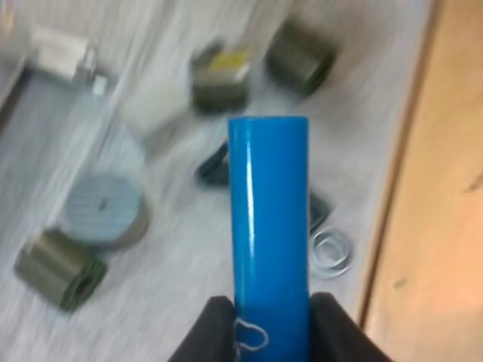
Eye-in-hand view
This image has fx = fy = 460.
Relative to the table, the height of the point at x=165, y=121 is thirty-five millimetres.
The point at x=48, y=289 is thirty-three millimetres above the table.
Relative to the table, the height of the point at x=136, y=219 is twenty-three millimetres.
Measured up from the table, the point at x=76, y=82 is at sixteen millimetres.
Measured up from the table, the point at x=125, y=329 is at zero millimetres.
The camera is three hundred six millimetres above the table.
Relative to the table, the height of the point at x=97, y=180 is twenty-seven millimetres.
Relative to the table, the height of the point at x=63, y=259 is thirty-four millimetres.
